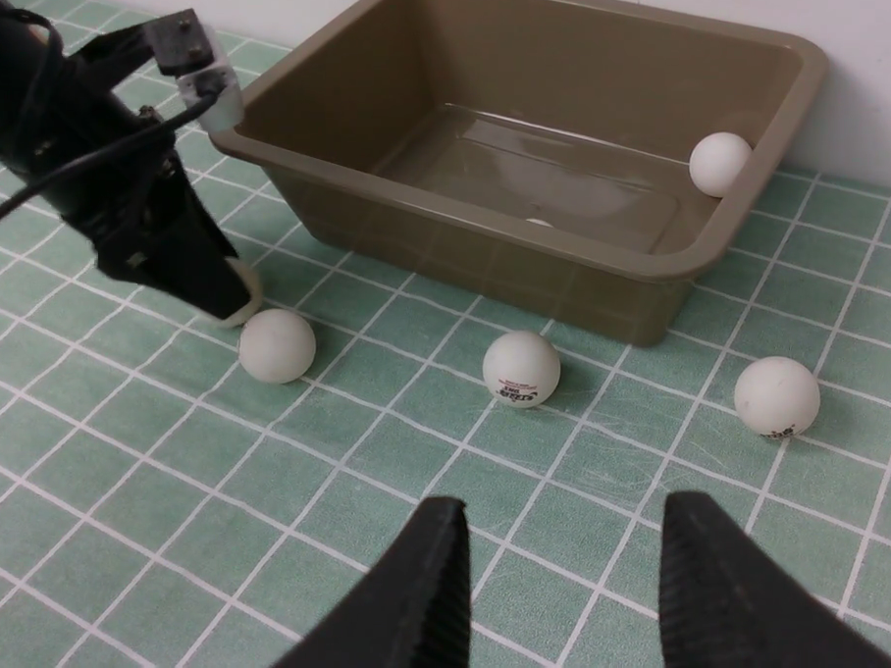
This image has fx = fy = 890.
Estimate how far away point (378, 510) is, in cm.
43.1
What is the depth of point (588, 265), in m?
0.437
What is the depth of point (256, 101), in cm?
52.8
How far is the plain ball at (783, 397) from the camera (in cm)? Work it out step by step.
True size ≈ 4.0 cm
Opposite edges: (734, 397), (819, 397)
Size in pixels = 819 - 734 = 85 px
Distance = focal length · true size / size in pixels = 890 · 4.0 / 85 = 41.9 cm
